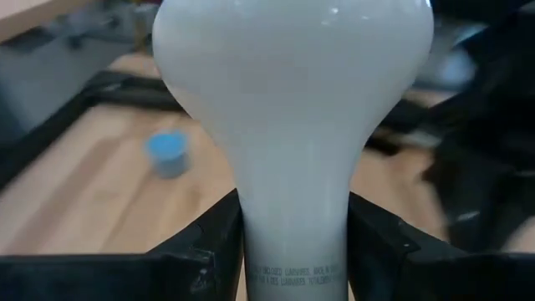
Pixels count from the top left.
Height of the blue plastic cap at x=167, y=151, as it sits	3.8cm
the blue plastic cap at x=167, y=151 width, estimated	3.8cm
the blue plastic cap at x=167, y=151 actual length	5.4cm
